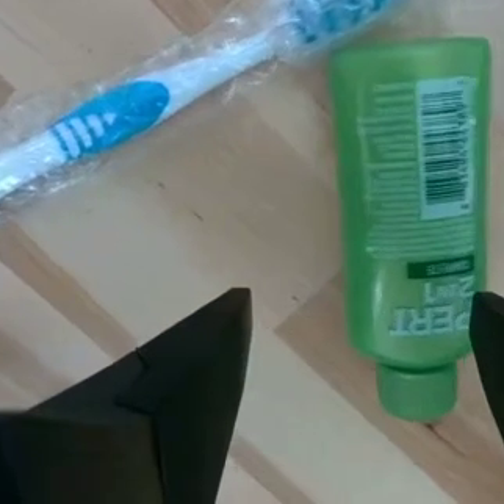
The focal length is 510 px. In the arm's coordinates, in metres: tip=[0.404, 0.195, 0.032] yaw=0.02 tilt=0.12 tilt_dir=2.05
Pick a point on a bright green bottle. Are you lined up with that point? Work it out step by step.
Bright green bottle: pixel (415, 223)
Where the gripper would land: (360, 279)
Offset right in the picture ≈ 0.013 m
Offset up in the picture ≈ 0.015 m
Picture right, in the arm's axes = (cos(yaw), sin(yaw)) = (cos(0.02), sin(0.02)) = (1.000, 0.020)
Picture up, in the arm's axes = (-sin(yaw), cos(yaw)) = (-0.020, 1.000)
Move = offset right × picture right + offset up × picture up = 0.013 × (1.000, 0.020) + 0.015 × (-0.020, 1.000) = (0.013, 0.015) m
Goal = tip + move = (0.404, 0.195) + (0.013, 0.015) = (0.417, 0.210) m
Distance to move = √(0.013² + 0.015²) = 0.01985 m
Lined up (within 0.02 m)? 0.01985 < 0.02, so yes
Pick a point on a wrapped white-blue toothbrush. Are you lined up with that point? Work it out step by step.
Wrapped white-blue toothbrush: pixel (126, 105)
Where the gripper would land: (360, 279)
Offset right in the picture ≈ -0.061 m
Offset up in the picture ≈ 0.042 m
Picture right, in the arm's axes = (cos(yaw), sin(yaw)) = (cos(0.02), sin(0.02)) = (1.000, 0.020)
Picture up, in the arm's axes = (-sin(yaw), cos(yaw)) = (-0.020, 1.000)
Move = offset right × picture right + offset up × picture up = -0.061 × (1.000, 0.020) + 0.042 × (-0.020, 1.000) = (-0.062, 0.041) m
Goal = tip + move = (0.404, 0.195) + (-0.062, 0.041) = (0.342, 0.236) m
Distance to move = √((-0.062)² + 0.041²) = 0.074 m
Lined up (within 0.02 m)? 0.074 ≥ 0.02, so no
